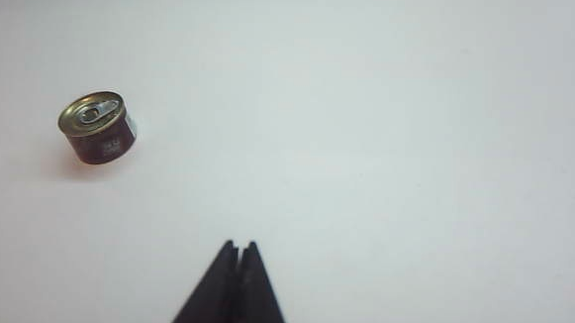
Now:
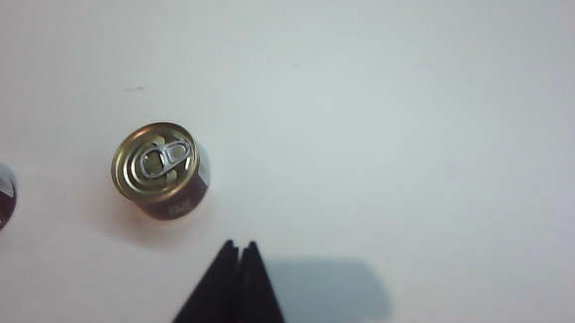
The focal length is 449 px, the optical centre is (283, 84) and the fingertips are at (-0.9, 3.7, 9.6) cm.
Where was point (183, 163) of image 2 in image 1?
[113, 111]
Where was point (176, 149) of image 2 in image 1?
[108, 105]
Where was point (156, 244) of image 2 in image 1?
[93, 179]
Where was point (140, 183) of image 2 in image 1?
[80, 125]
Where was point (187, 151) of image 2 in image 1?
[116, 105]
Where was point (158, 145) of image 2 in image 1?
[94, 105]
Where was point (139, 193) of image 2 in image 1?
[78, 130]
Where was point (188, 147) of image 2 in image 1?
[117, 103]
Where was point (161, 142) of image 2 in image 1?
[97, 103]
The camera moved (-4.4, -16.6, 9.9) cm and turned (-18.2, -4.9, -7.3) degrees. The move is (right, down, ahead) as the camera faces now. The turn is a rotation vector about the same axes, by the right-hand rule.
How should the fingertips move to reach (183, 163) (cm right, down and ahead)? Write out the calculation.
In image 1: (113, 111)
Lens distortion: small
Corrected for the turn = (113, 111) rotated by (18.2, 4.9, 7.3) degrees = (157, -53)
Parallax in y = -53 - 163 = -216 px
Pixels from centre = -53 - 84 = -137 px
Depth = (focal length * move down - pixels from centre * move ahead) / parallax = (449 * (-16.6) - (-137) * 9.9) / (-216) = (-7453.4 - (-1356.3)) / (-216) = -6097.1 / (-216) = 28.2 cm
Right of the camera = (x - centre x) * depth / focal length = (183 - 283) * 28.2 / 449 = -6.3 cm
Down from the camera = (y - centre y) * depth / focal length = (163 - 84) * 28.2 / 449 = 5.0 cm
Offset = (right, down, depth) - fingertips = (-6.3, 5.0, 28.2) - (-0.9, 3.7, 9.6) = (-5.4, 1.3, 18.6) cm
If I closed now, would that point be between the fingertips? no
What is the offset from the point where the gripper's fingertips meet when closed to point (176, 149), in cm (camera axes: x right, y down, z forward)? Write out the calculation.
In image 1: (108, 105)
Lens distortion: small
Corrected for the turn = (108, 105) rotated by (18.2, 4.9, 7.3) degrees = (152, -60)
Parallax in y = -60 - 149 = -209 px
Pixels from centre = -60 - 84 = -144 px
Depth = (focal length * move down - pixels from centre * move ahead) / parallax = (449 * (-16.6) - (-144) * 9.9) / (-209) = (-7453.4 - (-1425.6)) / (-209) = -6027.8 / (-209) = 28.8 cm
Right of the camera = (x - centre x) * depth / focal length = (176 - 283) * 28.8 / 449 = -6.9 cm
Down from the camera = (y - centre y) * depth / focal length = (149 - 84) * 28.8 / 449 = 4.2 cm
Offset = (right, down, depth) - fingertips = (-6.9, 4.2, 28.8) - (-0.9, 3.7, 9.6) = (-6.0, 0.5, 19.2) cm
If I closed now, would that point be between the fingertips? no
